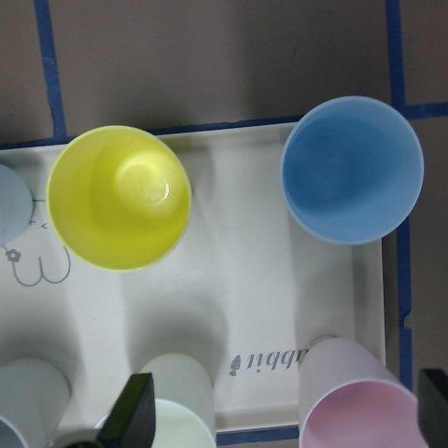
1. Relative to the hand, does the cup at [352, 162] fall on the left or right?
right
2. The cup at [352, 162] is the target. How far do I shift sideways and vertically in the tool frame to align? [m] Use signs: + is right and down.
(0.06, -0.08)
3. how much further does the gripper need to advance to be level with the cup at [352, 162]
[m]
0.16
